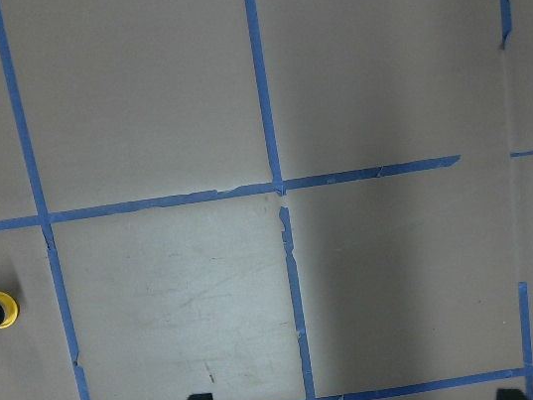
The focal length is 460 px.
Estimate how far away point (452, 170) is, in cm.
47.0
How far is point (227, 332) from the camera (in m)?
0.49
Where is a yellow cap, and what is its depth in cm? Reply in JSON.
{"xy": [11, 310], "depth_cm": 47.0}
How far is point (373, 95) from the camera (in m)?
0.46
